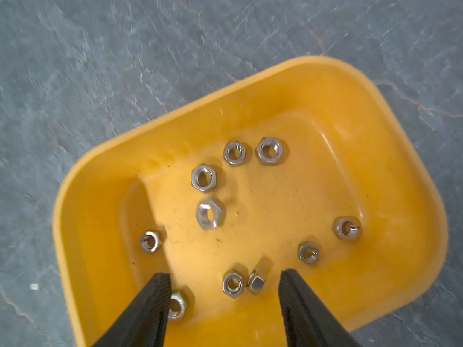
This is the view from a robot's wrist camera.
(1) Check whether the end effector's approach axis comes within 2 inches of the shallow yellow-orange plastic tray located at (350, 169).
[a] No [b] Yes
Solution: [a]
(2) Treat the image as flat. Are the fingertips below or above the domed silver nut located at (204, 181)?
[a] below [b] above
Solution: [a]
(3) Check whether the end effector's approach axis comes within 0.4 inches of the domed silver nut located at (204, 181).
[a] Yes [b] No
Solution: [b]
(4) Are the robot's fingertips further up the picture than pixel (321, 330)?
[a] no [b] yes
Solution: [b]
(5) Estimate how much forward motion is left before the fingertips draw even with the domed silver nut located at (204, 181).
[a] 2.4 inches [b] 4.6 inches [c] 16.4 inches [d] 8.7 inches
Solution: [b]
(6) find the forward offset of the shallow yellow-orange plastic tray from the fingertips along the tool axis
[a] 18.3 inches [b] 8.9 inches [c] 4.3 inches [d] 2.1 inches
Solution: [c]
